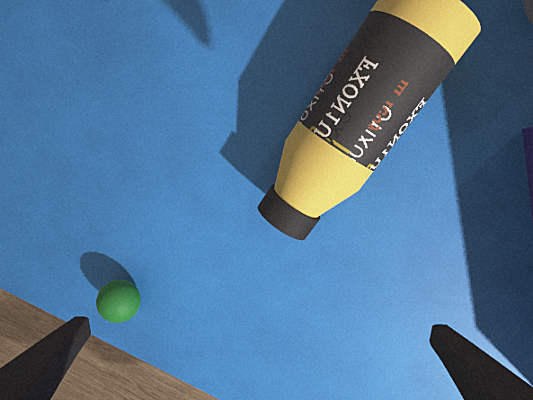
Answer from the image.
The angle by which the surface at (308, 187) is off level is 21 deg.
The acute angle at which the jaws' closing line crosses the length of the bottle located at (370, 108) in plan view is 57 deg.
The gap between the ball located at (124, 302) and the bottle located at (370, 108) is 0.104 m.
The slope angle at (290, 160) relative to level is 45 deg.
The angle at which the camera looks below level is 74 deg.
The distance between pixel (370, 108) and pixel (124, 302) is 0.178 m.
